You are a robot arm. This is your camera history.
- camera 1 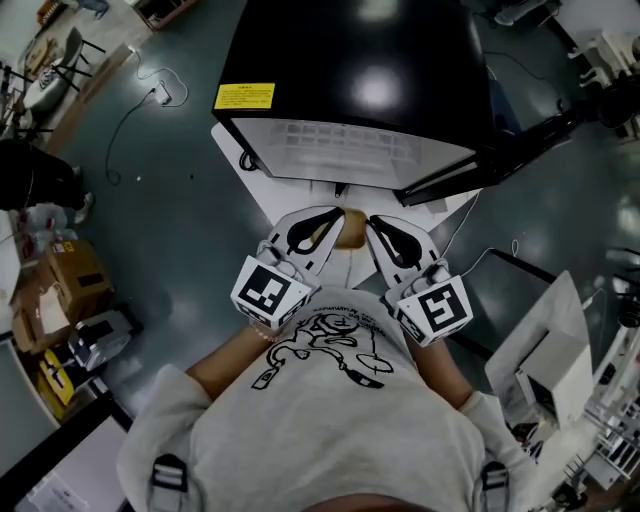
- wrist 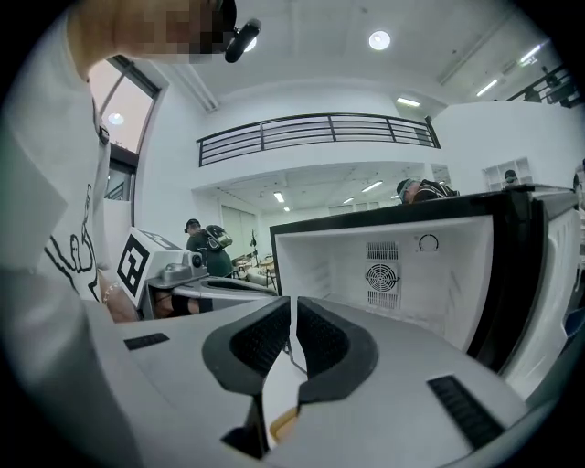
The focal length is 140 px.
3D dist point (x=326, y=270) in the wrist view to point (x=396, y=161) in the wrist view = 3.26 m
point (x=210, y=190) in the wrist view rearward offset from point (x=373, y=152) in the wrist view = 0.91 m
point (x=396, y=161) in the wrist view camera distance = 2.37 m
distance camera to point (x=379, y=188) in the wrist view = 4.28 m
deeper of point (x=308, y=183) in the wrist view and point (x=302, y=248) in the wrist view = point (x=308, y=183) in the wrist view
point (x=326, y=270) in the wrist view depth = 0.46 m
